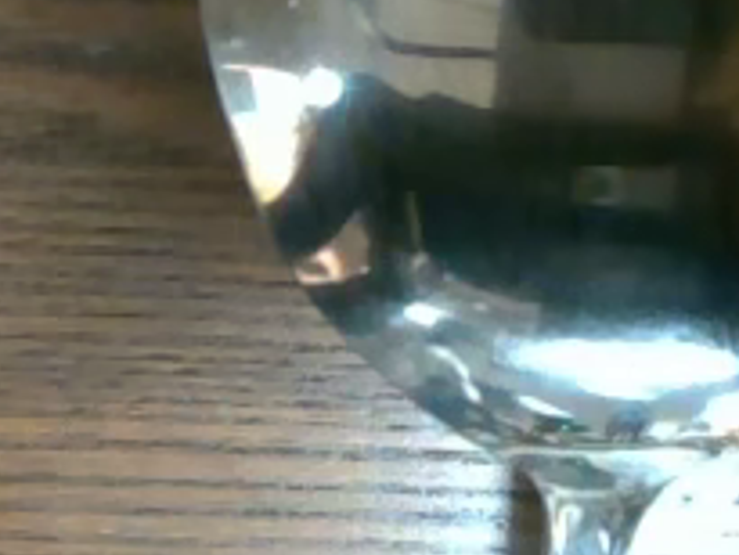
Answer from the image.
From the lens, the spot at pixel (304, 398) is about 83 mm away.
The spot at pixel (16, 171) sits 74 mm from the camera.
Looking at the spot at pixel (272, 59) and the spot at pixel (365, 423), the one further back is the spot at pixel (365, 423).
